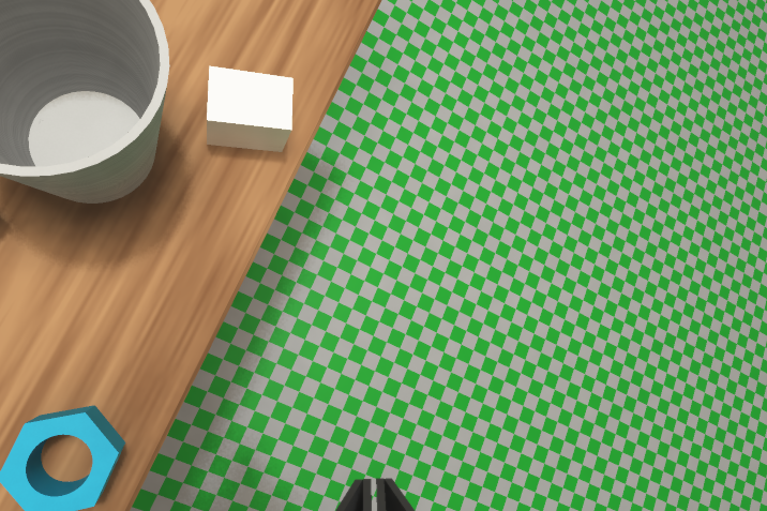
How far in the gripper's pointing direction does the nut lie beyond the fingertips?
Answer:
Roughly 8.9 cm.
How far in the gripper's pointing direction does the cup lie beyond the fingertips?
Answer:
Roughly 16.5 cm.
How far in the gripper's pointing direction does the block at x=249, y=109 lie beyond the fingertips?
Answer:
Roughly 16.8 cm.
